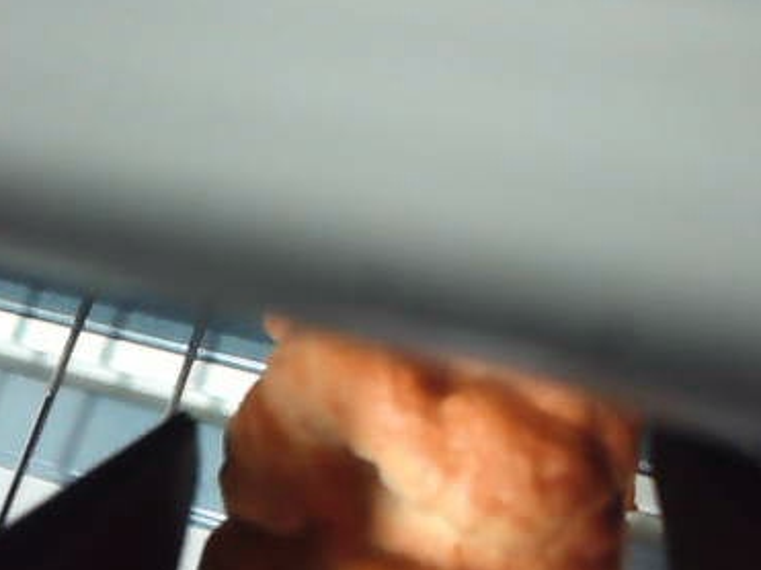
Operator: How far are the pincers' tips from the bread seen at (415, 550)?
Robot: Distance is 1.0 in.
